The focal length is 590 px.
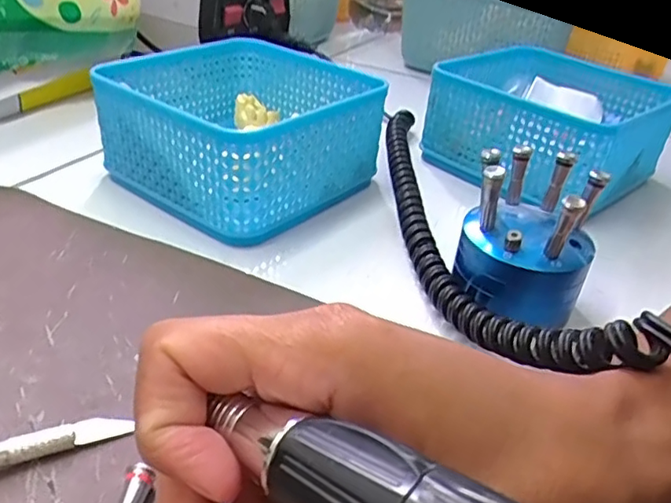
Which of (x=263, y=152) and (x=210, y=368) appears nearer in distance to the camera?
(x=210, y=368)

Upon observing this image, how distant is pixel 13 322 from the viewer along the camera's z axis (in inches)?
9.59

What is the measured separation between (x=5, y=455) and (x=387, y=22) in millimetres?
759

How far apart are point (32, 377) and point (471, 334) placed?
17.0cm

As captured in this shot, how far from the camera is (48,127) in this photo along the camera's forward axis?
1.518 feet

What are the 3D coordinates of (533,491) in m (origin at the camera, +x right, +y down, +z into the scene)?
(0.044, 0.053, 0.132)

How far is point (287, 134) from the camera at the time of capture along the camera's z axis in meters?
0.296

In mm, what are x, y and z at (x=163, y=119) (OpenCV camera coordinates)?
(-88, -67, 302)

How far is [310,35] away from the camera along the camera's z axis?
0.646 meters

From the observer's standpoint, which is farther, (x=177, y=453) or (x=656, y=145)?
(x=656, y=145)

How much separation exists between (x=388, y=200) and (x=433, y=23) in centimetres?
30.3

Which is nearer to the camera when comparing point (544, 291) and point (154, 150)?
point (544, 291)

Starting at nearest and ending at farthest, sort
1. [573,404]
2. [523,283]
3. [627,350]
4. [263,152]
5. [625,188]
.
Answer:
[573,404] < [627,350] < [523,283] < [263,152] < [625,188]

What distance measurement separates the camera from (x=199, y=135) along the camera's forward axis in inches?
11.36

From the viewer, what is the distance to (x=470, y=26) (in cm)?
57.9

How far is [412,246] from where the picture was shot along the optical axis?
1.011ft

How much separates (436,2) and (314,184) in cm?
32.4

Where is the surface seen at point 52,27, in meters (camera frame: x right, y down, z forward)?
(-0.199, -0.157, 0.417)

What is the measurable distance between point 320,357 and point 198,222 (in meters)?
0.196

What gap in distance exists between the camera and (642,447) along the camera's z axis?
0.505 ft

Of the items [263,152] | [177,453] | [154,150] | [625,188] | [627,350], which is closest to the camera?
[177,453]

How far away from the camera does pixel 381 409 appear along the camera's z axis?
0.133 meters
